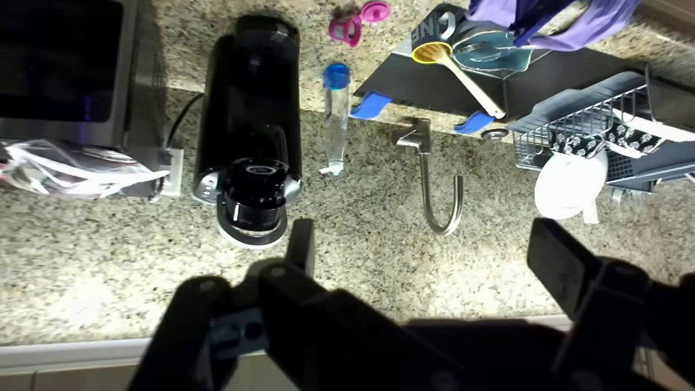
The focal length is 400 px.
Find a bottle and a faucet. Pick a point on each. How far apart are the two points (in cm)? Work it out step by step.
Bottle: at (336, 74), depth ≈ 88.1 cm
Faucet: at (411, 137), depth ≈ 115.4 cm
Gap in the image plane ≈ 23.0 cm
Depth gap = 115.4 - 88.1 = 27.3 cm
Distance = √(gap in the image plane² + depth gap²) = √(23.0² + 27.3²) = 35.7 cm
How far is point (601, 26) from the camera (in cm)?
70.7
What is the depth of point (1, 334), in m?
0.77
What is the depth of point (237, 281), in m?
0.96
